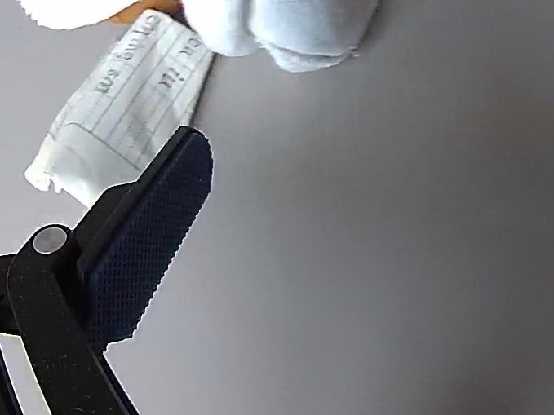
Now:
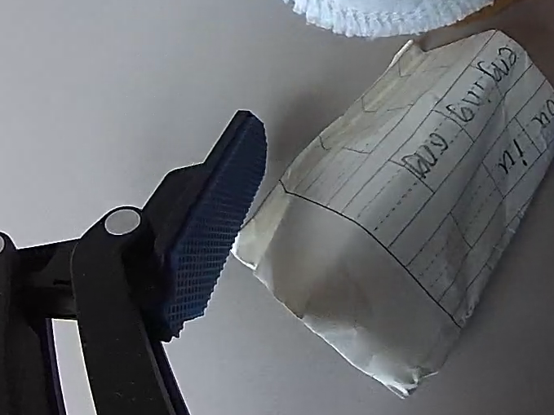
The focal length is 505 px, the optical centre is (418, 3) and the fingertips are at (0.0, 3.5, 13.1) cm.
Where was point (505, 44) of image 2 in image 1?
[151, 14]
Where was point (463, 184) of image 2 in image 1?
[132, 94]
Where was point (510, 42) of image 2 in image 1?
[155, 13]
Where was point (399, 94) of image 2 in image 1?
[102, 58]
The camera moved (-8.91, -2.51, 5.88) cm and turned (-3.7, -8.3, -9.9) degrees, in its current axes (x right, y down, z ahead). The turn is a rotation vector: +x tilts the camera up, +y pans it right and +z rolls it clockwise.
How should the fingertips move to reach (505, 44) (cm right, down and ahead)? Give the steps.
Same point in image 1: (151, 14)
Lens distortion: too large to triangulate
Depth ≈ 11.6 cm
Right of the camera = (x - centre x) * depth / focal length = (505 - 418) * 11.6 / 505 = 2.0 cm
Down from the camera = (y - centre y) * depth / focal length = (44 - 3) * 11.6 / 505 = 0.9 cm
From the fingertips = (right, down, depth) - fingertips = (2.0, 0.9, 11.6) - (0.0, 3.5, 13.1) = (2.0, -2.6, -1.5) cm
If I closed now, would that point be between the fingertips? no
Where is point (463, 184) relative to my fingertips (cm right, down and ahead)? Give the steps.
Same point in image 1: (132, 94)
Lens distortion: too large to triangulate
Depth ≈ 10.0 cm
Right of the camera ≈ 0.9 cm
Down from the camera ≈ 3.8 cm
From the fingertips = (right, down, depth) - fingertips = (0.9, 3.8, 10.0) - (0.0, 3.5, 13.1) = (0.9, 0.3, -3.1) cm
If I closed now, would that point be between the fingertips? maybe
